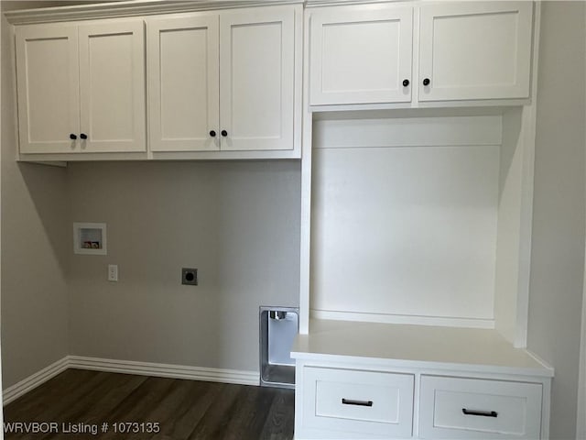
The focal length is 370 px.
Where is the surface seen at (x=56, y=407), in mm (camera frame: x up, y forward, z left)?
(-1102, 2166, 1394)

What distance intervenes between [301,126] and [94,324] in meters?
2.01

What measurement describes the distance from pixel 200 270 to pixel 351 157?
4.04 feet

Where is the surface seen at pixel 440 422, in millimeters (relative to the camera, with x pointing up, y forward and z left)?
(-875, 1594, -641)

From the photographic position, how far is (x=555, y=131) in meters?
1.49

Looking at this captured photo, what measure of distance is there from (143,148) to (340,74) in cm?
112

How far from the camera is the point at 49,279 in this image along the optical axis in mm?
2453

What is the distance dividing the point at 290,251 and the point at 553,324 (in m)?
1.39

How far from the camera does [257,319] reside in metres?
2.40

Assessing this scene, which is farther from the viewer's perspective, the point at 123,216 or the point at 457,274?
the point at 123,216

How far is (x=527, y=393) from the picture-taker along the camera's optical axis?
1535 millimetres

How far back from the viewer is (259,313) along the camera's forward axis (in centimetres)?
240

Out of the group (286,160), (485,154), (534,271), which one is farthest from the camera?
(286,160)

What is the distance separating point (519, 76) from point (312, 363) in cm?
158

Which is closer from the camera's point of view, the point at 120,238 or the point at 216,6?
the point at 216,6

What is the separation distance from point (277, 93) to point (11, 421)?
2.31m

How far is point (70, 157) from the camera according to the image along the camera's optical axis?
2113 millimetres

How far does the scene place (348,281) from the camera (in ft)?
6.81

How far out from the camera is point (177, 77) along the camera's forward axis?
6.37 ft

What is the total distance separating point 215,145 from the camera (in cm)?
193

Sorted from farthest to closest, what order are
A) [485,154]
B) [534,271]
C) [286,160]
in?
[286,160], [485,154], [534,271]

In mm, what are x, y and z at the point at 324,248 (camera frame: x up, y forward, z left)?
(-164, 2098, -180)
